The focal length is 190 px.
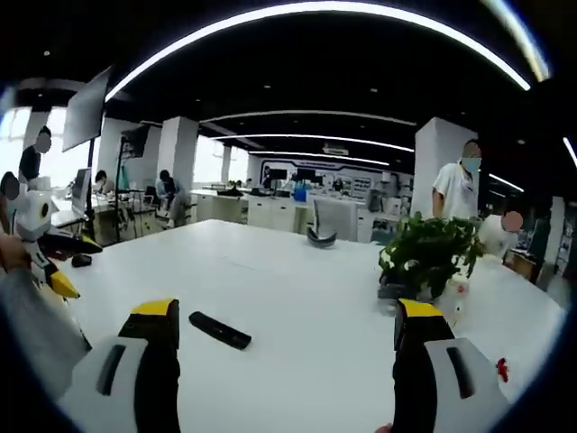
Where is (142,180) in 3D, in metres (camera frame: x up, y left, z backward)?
(0.817, 3.382, -3.451)

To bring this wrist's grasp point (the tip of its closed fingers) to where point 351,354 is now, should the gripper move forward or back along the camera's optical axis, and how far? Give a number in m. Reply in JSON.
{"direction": "forward", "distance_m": 0.170}

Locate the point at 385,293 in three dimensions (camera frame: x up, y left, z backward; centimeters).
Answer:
(-22.2, -28.0, -45.5)

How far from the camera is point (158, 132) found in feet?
11.857

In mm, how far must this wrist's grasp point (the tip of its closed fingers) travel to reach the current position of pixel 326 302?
425

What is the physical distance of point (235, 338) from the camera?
307 millimetres

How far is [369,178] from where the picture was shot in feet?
14.867

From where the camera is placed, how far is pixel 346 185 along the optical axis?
15.123 ft

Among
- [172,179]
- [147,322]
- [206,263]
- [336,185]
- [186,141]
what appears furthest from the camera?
[336,185]

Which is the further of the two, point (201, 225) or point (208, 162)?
point (208, 162)

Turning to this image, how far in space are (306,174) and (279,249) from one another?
159.85 inches

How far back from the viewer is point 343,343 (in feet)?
1.090

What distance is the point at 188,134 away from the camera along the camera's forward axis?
3585mm

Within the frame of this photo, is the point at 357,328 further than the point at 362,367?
Yes

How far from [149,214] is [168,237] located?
2.499m

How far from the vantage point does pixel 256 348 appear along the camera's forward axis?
0.306m

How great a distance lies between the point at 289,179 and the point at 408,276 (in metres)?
4.534

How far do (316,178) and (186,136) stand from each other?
3.315 meters

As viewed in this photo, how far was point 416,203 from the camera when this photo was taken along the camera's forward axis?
274.8 centimetres

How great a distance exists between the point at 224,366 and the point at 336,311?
0.321 meters

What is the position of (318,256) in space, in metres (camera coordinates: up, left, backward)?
(-0.188, -0.145, -0.850)

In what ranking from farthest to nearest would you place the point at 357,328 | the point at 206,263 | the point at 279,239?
the point at 279,239 → the point at 206,263 → the point at 357,328

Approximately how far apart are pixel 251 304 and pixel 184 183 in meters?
4.026

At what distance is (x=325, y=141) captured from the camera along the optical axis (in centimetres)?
474.1

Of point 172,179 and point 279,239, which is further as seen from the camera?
point 172,179

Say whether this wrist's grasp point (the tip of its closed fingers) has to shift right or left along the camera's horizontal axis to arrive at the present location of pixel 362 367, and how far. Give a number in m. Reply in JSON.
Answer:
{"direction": "right", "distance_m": 0.135}

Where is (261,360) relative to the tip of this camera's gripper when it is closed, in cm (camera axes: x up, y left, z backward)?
(-21.4, 6.0, -14.8)
